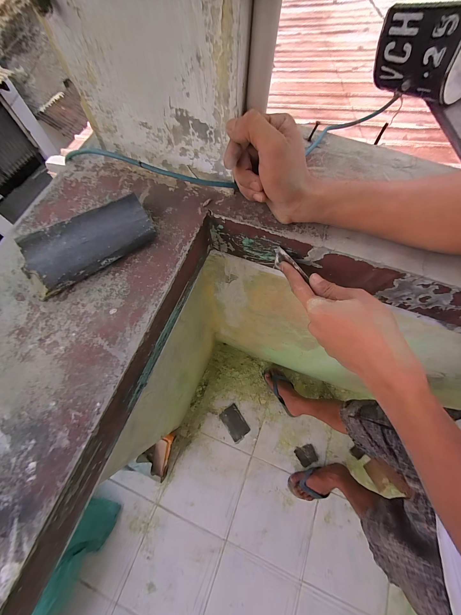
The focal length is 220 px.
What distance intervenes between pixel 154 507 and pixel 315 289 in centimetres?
109.4

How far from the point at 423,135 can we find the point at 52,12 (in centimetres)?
257.5

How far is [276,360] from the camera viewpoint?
41.03 inches

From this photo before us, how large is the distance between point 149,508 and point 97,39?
1255mm

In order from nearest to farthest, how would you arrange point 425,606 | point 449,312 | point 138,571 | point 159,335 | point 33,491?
point 33,491, point 159,335, point 449,312, point 425,606, point 138,571

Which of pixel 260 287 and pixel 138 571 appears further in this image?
pixel 138 571

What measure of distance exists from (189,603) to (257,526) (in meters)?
0.322

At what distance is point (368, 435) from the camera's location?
580 mm

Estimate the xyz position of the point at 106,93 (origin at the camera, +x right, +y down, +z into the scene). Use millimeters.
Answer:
(-134, -231, 239)

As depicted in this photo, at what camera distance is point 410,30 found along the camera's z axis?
298 mm

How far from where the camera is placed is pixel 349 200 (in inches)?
9.44

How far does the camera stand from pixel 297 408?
951mm

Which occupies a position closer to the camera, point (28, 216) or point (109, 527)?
point (28, 216)

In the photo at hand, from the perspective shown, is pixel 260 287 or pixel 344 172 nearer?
pixel 344 172

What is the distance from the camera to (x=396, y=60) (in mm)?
328

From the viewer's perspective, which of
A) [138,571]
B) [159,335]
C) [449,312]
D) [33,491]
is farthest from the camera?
[138,571]

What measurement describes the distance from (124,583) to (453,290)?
1306mm

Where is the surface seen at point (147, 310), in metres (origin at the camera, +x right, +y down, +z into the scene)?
(-0.089, 0.003, 0.240)

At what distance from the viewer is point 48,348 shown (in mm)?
222

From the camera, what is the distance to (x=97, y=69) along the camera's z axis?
0.724 feet

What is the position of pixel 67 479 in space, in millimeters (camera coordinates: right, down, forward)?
(-136, 143, 185)

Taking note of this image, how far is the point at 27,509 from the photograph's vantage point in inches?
6.90

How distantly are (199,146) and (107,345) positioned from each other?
0.803 feet
